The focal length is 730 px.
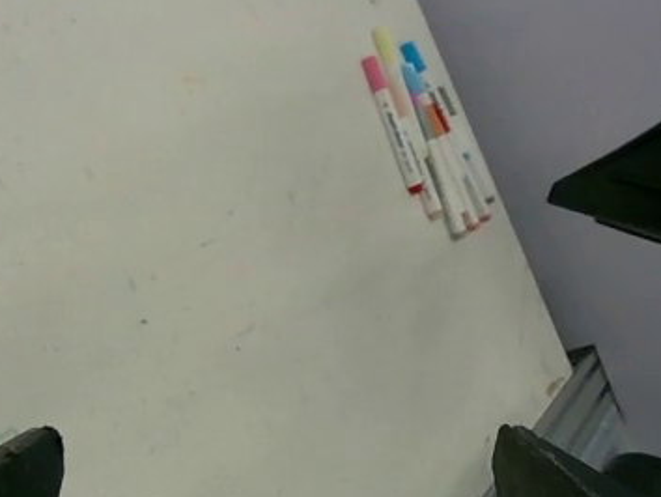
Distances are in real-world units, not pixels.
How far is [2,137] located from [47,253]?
6.1 centimetres

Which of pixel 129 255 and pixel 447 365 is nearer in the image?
pixel 129 255

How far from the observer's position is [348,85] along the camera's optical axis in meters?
0.611

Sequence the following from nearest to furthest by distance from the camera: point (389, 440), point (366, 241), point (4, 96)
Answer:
point (4, 96) < point (389, 440) < point (366, 241)

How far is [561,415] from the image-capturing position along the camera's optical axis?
71.1 cm

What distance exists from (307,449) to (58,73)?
0.263 m

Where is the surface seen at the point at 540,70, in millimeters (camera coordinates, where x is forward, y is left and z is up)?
(746, -210, 177)

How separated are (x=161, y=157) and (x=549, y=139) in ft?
1.516

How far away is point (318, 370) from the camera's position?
1.581ft

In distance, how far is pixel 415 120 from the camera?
2.183ft

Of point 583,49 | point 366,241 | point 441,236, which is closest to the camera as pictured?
point 366,241

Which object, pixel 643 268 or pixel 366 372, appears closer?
pixel 366 372

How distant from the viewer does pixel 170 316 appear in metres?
0.409

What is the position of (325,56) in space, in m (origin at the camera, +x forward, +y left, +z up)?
(0.600, 0.004, 0.152)

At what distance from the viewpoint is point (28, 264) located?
13.98 inches

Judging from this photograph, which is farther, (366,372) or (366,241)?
(366,241)

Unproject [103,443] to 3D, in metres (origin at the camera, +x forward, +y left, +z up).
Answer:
(0.354, 0.113, -0.097)

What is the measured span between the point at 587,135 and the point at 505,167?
92mm

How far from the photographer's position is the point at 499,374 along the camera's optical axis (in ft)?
2.148

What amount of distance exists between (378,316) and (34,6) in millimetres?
303

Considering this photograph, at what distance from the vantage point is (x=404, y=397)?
541 mm

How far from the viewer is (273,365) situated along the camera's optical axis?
0.454 metres
